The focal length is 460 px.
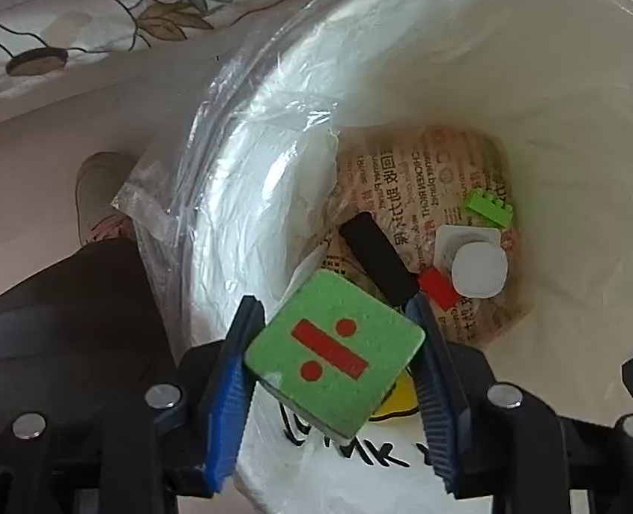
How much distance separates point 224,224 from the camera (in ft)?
0.475

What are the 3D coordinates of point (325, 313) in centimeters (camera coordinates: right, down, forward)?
(0.2, 1.2, 9.8)

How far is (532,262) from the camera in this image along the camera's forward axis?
0.360 metres

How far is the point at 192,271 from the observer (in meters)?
0.134

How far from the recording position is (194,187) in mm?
129

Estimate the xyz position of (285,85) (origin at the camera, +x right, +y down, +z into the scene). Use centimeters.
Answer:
(-1.0, -5.2, 13.4)

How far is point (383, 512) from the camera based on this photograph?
0.612 ft

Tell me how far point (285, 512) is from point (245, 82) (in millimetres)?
151

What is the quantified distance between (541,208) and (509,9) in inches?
8.64

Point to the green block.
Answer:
(335,359)

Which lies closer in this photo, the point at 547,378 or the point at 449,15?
the point at 449,15

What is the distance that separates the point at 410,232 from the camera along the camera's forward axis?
405 millimetres

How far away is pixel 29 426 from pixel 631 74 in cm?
23.3

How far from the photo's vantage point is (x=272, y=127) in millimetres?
144

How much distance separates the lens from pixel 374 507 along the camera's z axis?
189mm

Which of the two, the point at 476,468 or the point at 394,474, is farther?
the point at 394,474

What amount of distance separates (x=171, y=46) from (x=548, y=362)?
29.3 centimetres
